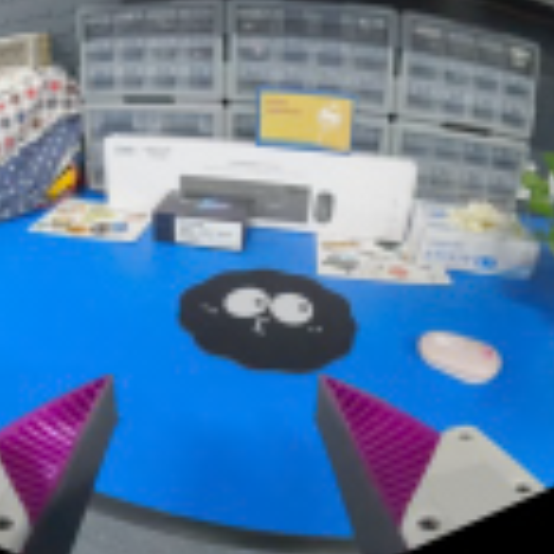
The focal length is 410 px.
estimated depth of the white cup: not visible
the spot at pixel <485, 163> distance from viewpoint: 68 cm
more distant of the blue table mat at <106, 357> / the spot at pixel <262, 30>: the spot at pixel <262, 30>
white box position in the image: <248, 205>
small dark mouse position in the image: <248, 305>
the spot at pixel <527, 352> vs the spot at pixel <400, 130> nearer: the spot at pixel <527, 352>
